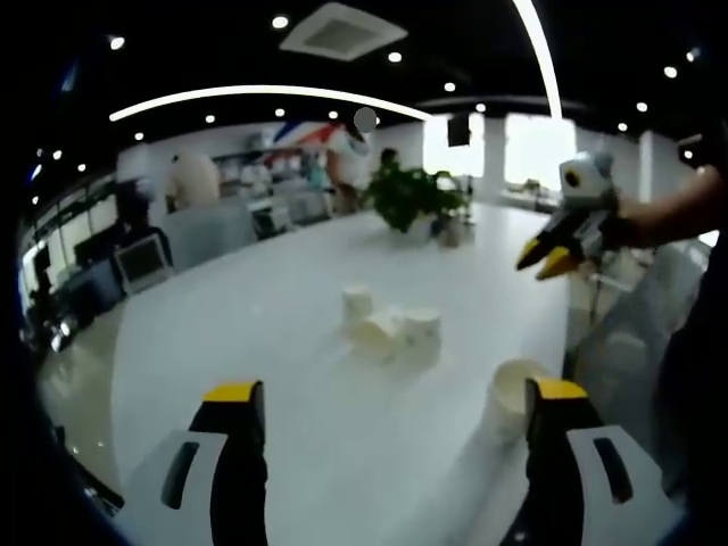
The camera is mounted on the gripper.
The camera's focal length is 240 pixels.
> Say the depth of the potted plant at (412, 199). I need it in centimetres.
78.2
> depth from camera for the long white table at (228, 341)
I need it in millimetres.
402
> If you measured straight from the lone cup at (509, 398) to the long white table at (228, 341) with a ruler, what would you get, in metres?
0.490
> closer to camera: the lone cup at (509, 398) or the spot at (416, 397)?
lone cup at (509, 398)
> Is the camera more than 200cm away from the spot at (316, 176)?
yes
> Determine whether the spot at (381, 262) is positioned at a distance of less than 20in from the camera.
no
